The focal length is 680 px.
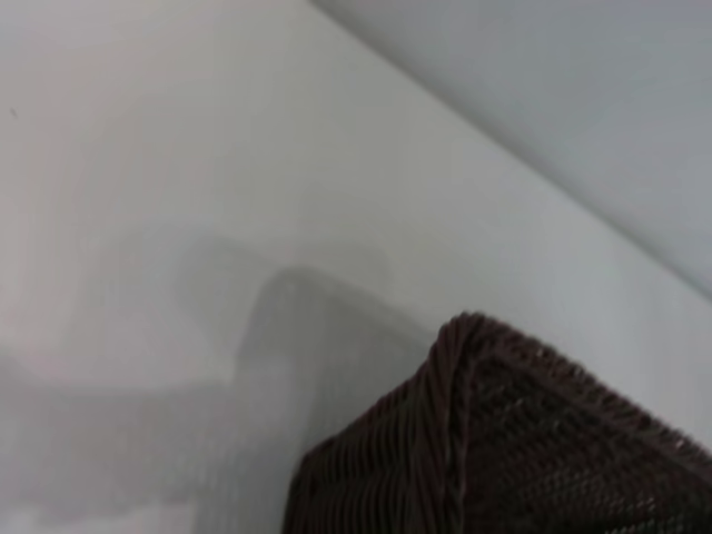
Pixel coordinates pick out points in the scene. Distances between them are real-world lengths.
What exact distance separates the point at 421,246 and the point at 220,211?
0.119 metres

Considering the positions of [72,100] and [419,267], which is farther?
[419,267]

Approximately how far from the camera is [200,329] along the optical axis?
0.855 feet

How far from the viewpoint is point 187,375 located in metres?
0.252

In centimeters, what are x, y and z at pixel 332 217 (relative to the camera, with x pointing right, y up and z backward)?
(-0.8, 2.5, -32.3)

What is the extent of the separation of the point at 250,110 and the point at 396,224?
94 millimetres

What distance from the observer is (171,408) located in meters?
0.244

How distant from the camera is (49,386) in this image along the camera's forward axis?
220mm

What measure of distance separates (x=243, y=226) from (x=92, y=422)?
3.98 inches

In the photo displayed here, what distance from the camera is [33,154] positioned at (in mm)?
240

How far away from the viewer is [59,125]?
0.249 m

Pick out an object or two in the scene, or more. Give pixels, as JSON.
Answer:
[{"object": "basket", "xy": [501, 444]}]

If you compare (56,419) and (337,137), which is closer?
(56,419)

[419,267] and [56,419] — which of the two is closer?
[56,419]

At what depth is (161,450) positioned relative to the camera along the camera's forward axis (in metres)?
0.237

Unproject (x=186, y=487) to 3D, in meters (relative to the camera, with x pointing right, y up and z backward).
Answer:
(-0.057, -0.076, -0.239)

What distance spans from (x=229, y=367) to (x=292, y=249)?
0.063 meters

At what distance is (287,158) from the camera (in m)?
0.316
